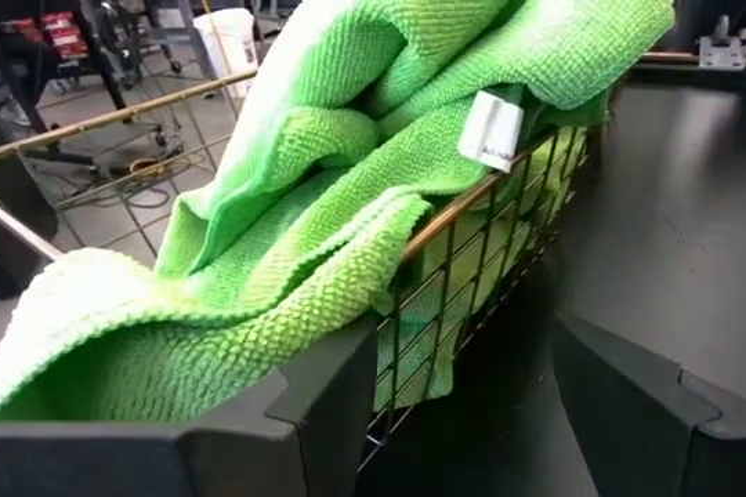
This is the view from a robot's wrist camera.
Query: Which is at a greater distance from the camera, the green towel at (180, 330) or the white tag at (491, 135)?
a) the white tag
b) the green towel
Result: a) the white tag
